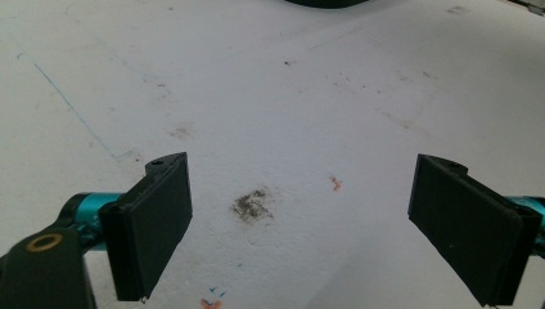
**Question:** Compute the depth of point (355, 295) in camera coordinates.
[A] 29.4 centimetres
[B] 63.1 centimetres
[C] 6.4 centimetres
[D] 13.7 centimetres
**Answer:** D

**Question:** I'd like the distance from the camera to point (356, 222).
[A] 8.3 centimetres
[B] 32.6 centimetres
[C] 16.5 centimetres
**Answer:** C

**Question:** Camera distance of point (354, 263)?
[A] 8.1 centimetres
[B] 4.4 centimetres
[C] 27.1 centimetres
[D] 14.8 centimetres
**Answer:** D

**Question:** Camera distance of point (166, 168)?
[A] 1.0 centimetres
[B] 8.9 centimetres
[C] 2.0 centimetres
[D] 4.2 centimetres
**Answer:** B

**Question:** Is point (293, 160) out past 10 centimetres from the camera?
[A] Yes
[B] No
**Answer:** A

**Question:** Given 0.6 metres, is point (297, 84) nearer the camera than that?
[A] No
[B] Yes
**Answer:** B

